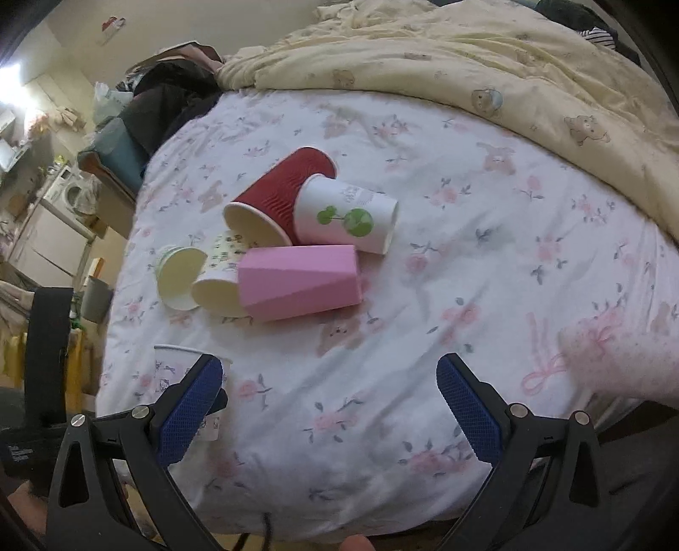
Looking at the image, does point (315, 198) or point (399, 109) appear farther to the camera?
point (399, 109)

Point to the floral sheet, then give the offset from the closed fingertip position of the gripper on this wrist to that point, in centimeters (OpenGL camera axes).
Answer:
(488,263), offset (14.0, 5.3, -7.0)

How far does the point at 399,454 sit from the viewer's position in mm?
148

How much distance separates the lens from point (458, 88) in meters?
0.26

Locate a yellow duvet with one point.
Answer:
(488, 59)

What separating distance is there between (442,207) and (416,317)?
0.12 meters

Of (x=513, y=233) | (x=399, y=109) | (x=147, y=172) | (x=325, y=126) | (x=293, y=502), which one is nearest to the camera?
(x=293, y=502)

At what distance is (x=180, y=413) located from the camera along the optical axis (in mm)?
70

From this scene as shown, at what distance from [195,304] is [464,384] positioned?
279 millimetres

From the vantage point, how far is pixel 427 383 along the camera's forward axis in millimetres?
169

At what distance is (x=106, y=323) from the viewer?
1.13 metres

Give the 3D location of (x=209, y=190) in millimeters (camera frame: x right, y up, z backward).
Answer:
(-204, 157, -395)

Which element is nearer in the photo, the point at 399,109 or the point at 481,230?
the point at 481,230

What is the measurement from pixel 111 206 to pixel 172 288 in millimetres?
806

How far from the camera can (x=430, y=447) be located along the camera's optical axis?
0.14 m

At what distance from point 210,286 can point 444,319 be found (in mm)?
200

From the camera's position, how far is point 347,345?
0.666 ft

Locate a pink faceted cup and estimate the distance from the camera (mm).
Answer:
(299, 282), 199 mm

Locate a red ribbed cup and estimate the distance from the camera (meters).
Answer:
[280,199], 0.228 meters

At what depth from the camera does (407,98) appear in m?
0.35

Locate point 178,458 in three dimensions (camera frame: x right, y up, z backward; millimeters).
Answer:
(-51, -60, -62)
